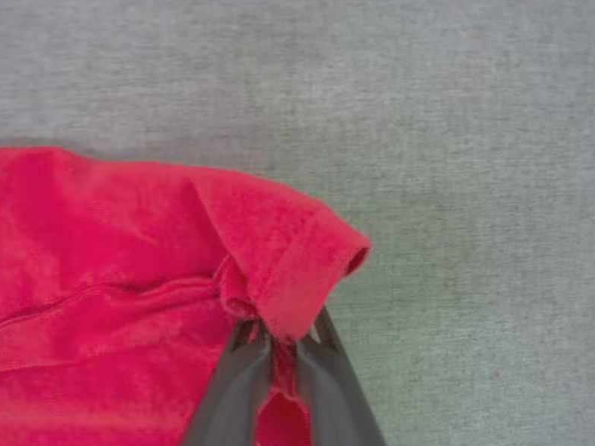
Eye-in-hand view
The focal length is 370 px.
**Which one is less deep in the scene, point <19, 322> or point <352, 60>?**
Point <19, 322>

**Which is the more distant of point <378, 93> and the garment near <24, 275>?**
Point <378, 93>

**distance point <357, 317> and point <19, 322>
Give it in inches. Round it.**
4 inches

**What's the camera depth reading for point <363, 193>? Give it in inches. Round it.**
5 inches

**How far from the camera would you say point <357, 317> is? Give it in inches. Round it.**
5 inches

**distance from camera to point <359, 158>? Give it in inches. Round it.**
5 inches

